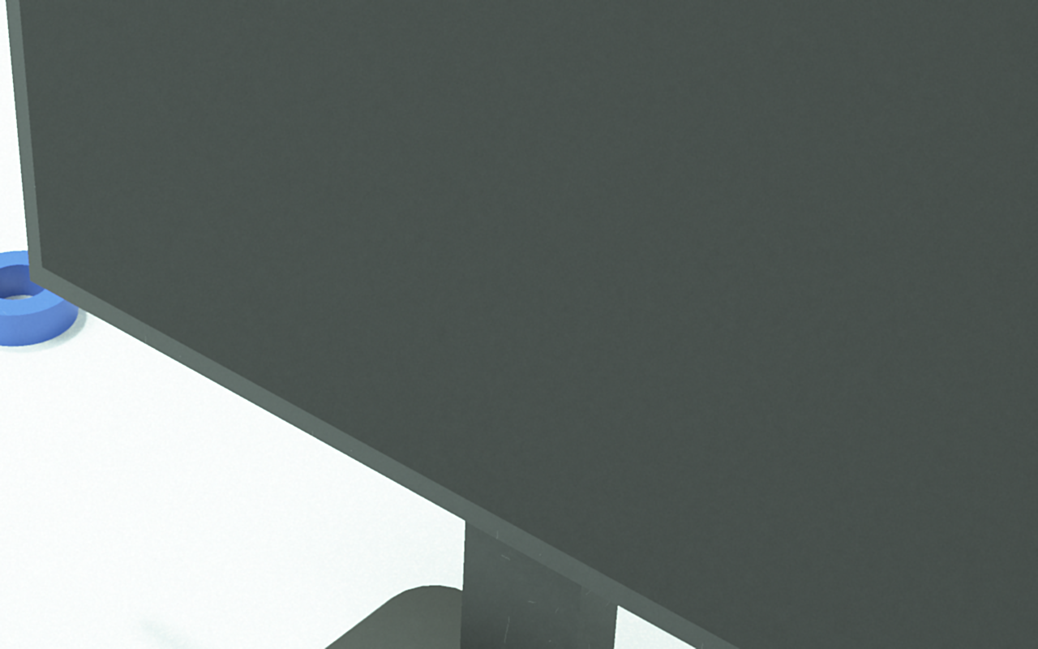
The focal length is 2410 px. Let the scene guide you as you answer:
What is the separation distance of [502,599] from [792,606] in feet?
0.49

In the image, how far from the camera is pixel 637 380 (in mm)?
790

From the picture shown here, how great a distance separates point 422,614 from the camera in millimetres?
1033

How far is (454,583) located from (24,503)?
0.20 meters

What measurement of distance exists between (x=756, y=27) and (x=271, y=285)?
0.27 m

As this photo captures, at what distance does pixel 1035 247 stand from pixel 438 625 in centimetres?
43.1

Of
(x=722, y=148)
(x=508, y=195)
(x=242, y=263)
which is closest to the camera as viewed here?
(x=722, y=148)

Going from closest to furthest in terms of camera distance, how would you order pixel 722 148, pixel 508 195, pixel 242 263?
pixel 722 148, pixel 508 195, pixel 242 263

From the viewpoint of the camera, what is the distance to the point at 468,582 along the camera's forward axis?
35.93 inches

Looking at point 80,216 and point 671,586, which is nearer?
point 671,586

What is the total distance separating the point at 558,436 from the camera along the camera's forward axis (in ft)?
2.71

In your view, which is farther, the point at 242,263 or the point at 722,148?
the point at 242,263

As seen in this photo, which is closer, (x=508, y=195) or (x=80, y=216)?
(x=508, y=195)

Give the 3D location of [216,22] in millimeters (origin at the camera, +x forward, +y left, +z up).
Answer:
(848, 107, 107)

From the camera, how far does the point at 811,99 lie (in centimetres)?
69.3

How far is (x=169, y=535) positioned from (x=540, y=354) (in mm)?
327

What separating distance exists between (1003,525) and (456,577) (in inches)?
15.57

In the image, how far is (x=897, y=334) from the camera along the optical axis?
27.99 inches

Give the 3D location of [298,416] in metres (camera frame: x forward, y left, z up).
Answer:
(0.920, 0.085, -0.035)

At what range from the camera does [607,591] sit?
0.85 m

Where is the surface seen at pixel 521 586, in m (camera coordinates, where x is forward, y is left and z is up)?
(0.893, -0.001, -0.097)

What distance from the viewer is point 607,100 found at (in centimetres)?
74.4

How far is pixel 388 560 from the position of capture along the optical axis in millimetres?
1076
